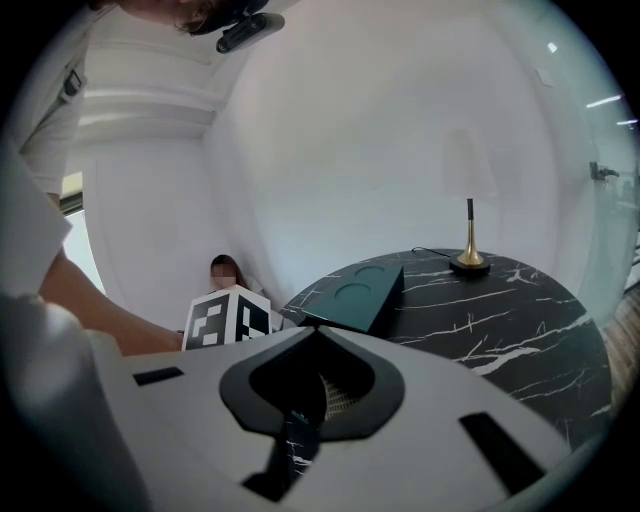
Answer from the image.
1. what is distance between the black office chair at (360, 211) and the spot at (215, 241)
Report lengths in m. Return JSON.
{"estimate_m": null}
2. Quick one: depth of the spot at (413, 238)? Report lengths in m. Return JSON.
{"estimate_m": 0.598}
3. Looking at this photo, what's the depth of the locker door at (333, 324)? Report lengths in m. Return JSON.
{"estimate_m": null}
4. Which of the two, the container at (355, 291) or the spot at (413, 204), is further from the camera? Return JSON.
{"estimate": "spot at (413, 204)"}
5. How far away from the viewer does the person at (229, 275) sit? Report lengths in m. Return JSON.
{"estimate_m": 1.005}
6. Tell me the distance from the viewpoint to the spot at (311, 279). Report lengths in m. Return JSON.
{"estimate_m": 0.927}
